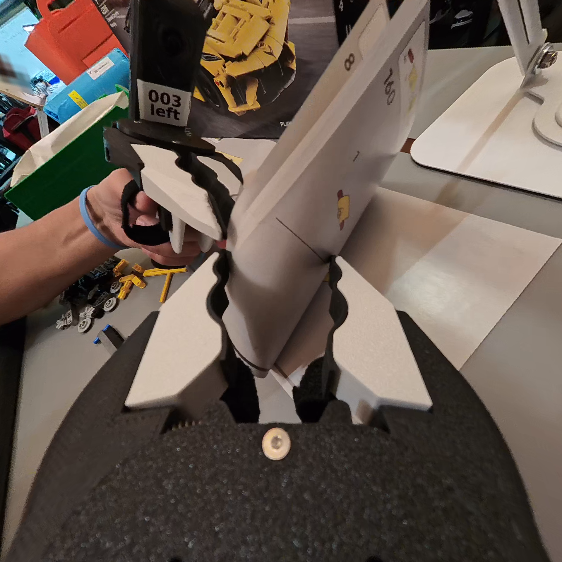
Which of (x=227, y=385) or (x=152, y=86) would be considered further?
(x=152, y=86)

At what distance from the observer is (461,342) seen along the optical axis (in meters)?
0.141

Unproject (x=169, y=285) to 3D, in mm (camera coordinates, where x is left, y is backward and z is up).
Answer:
(132, -278, -6)

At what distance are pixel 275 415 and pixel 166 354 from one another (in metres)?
0.118

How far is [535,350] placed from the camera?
0.416 feet

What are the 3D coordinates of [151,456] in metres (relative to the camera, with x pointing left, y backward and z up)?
(0.026, -0.048, -0.035)

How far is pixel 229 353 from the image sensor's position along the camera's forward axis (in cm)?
7.9

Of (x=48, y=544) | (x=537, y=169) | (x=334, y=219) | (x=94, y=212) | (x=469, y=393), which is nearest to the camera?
(x=48, y=544)

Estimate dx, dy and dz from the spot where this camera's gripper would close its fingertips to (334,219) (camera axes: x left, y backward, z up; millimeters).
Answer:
(-29, 25, 18)

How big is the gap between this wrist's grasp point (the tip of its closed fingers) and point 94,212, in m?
0.229

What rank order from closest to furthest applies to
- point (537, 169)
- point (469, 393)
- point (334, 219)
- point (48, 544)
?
point (48, 544) < point (469, 393) < point (334, 219) < point (537, 169)

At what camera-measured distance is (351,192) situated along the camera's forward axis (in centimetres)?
12.8

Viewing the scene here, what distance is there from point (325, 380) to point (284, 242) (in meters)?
0.066

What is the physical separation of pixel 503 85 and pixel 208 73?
0.340 meters

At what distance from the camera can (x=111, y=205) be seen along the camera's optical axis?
0.220m

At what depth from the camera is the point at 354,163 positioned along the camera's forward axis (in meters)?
0.118

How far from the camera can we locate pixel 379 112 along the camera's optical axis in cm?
11.2

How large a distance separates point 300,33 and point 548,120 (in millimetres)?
223

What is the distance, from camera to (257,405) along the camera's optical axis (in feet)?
0.558

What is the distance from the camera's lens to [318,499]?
0.042 meters

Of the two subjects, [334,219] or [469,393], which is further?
[334,219]

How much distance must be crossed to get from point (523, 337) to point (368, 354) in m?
0.123

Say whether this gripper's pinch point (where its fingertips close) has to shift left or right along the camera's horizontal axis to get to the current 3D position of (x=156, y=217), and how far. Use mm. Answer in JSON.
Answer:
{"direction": "left", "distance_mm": 101}

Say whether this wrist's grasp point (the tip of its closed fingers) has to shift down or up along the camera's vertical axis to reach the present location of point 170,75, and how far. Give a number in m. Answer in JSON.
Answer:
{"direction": "up", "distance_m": 0.140}

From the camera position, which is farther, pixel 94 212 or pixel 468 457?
pixel 94 212

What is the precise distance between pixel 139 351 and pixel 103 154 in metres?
0.526

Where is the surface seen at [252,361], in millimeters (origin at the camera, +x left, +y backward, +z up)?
(18, -147, -50)
